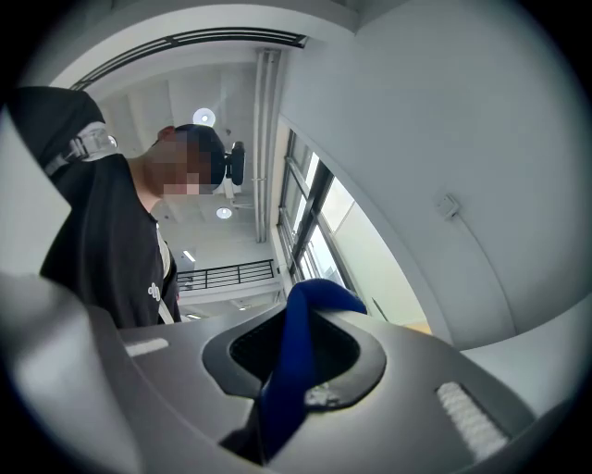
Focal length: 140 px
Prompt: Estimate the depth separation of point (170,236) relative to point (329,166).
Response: 325cm

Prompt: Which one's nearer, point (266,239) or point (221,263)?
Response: Point (221,263)

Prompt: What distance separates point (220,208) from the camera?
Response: 441cm

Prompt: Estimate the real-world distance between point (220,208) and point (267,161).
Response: 239cm

